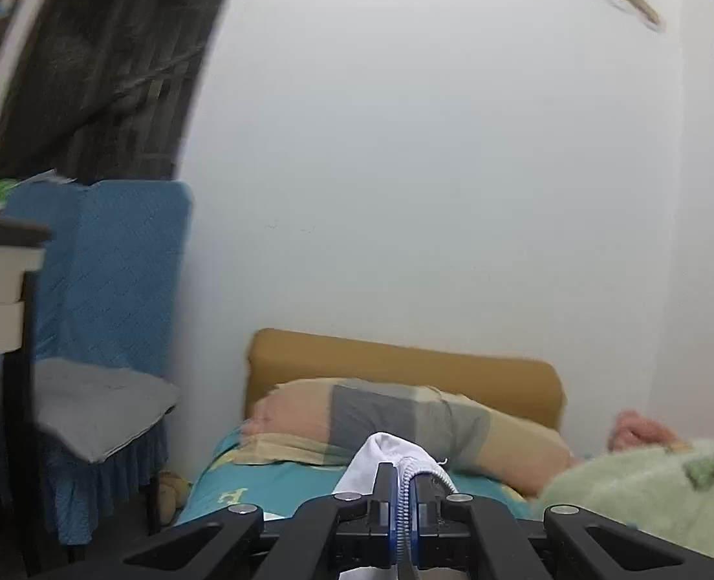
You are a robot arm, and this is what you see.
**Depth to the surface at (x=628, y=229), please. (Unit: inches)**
50.7 in

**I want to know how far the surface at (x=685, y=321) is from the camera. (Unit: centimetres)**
117.9 cm

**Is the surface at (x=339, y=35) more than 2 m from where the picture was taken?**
no

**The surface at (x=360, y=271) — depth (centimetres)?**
128.4 cm

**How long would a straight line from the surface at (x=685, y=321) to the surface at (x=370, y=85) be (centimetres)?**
113.5 cm

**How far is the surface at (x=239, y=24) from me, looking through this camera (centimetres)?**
129.7 cm

